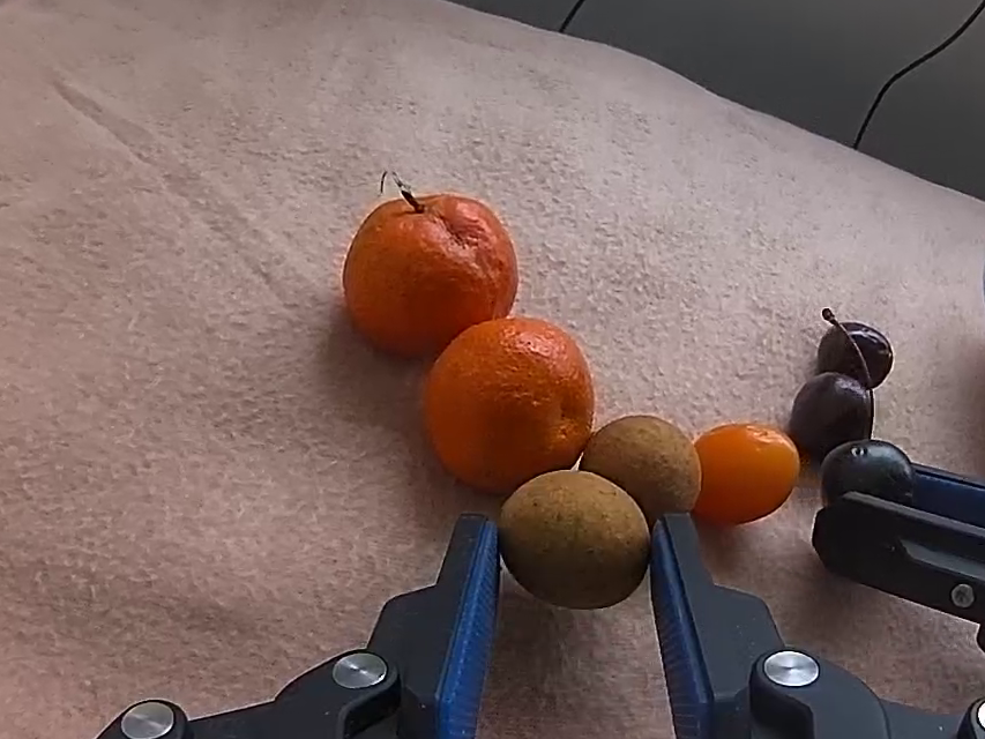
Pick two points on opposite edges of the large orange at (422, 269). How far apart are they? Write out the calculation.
True size ≈ 4.1 cm
Endpoints: (348, 311), (502, 225)
Size in pixels = √((502 − 348)² + (311 − 225)²) = 176 px
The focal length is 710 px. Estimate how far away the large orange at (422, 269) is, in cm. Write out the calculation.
Depth = focal length × true size ÷ size in pixels = 710 × 4.1 ÷ 176 = 16.5 cm
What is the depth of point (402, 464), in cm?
14.6
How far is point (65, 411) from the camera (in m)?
0.12
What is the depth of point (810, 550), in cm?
16.7
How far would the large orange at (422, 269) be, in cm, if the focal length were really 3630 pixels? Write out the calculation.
Depth = focal length × true size ÷ size in pixels = 3630 × 4.1 ÷ 176 = 84.6 cm
